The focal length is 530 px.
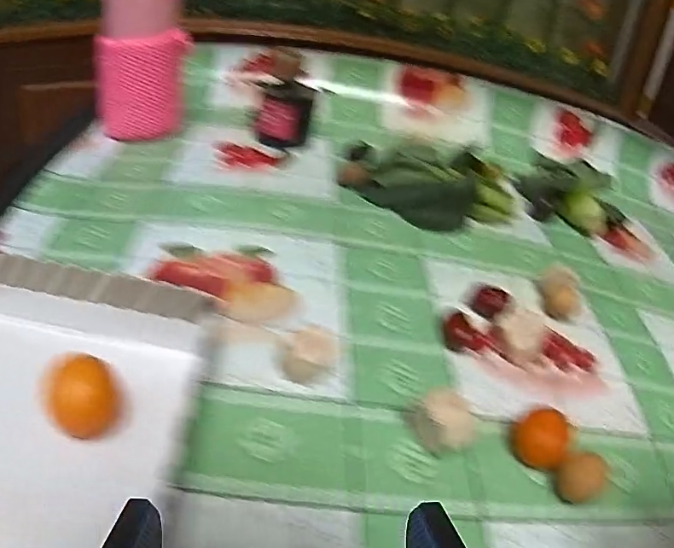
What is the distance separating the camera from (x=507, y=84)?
127.3cm

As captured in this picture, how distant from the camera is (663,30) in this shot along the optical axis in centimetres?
121.4

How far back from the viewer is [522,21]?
1.304m

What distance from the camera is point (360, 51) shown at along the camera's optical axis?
1.205 metres

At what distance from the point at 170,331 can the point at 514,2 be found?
1.432 metres

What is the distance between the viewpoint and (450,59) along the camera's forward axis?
4.112 ft

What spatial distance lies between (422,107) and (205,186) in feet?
1.059

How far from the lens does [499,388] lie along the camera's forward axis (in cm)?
27.7

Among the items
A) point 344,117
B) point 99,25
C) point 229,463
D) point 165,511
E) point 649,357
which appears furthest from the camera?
point 99,25

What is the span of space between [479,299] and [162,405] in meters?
0.201

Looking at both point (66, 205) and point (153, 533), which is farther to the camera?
point (66, 205)

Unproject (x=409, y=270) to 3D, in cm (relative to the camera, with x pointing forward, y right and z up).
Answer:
(35.4, 4.8, 0.3)

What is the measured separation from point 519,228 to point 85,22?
1151 mm

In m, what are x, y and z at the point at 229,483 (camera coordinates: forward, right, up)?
(0.197, -0.043, -0.084)

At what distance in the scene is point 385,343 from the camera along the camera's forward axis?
0.289m

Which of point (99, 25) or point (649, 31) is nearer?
point (99, 25)

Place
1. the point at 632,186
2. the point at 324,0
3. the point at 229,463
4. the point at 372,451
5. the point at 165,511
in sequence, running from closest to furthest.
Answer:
the point at 165,511 → the point at 229,463 → the point at 372,451 → the point at 632,186 → the point at 324,0

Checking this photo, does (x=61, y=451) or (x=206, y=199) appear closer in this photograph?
(x=61, y=451)

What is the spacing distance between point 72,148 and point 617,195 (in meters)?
0.636

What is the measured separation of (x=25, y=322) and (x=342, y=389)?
167 mm

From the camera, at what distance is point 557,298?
33.9cm

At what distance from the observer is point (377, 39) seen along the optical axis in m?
1.241

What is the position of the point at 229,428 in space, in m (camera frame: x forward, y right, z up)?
(0.221, -0.047, -0.067)
